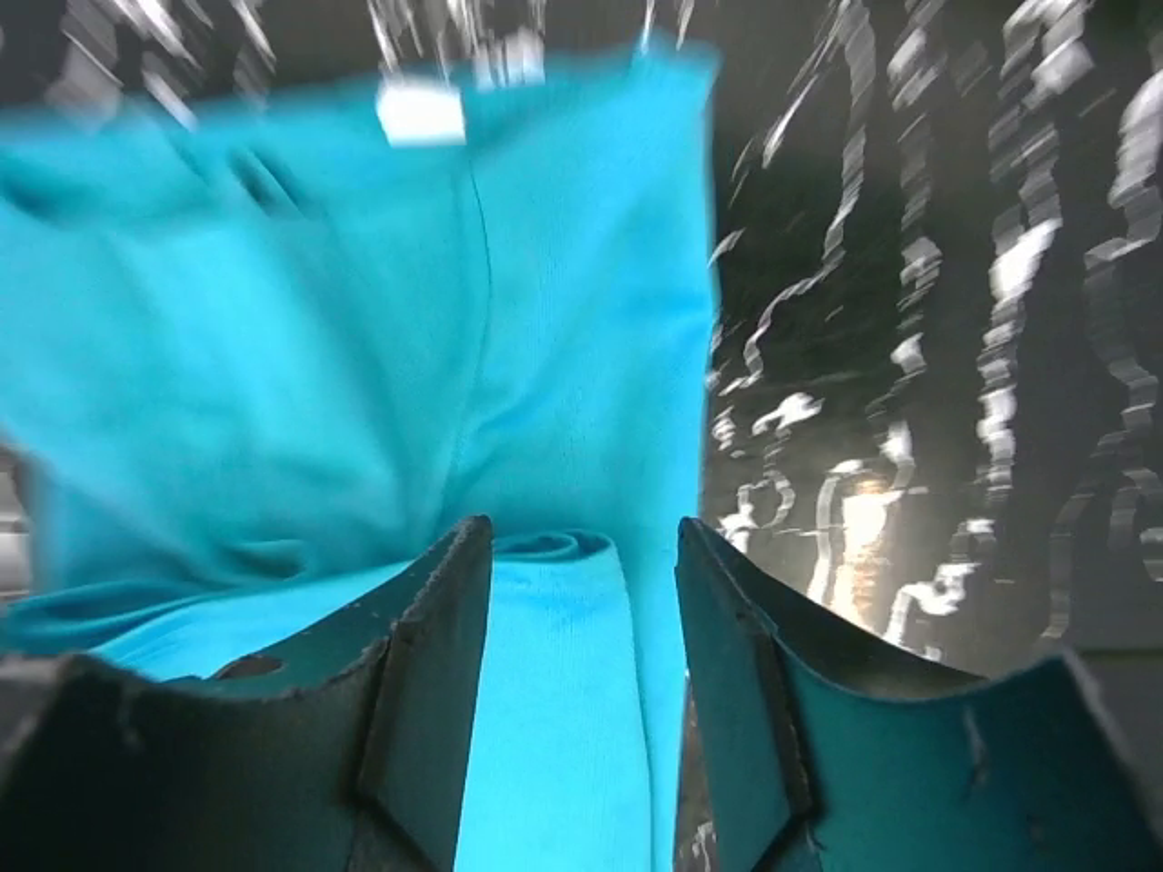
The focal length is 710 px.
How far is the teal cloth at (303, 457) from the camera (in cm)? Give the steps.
Physical span ≈ 23.1 cm
Opposite edges: (35, 457), (698, 457)
Span in pixels = 698 − 35 = 663 px
Distance = focal length × physical span ÷ span in pixels = 710 × 23.1 ÷ 663 = 24.7 cm
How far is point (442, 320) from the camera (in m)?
0.241
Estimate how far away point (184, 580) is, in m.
0.239
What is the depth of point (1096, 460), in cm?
26.9
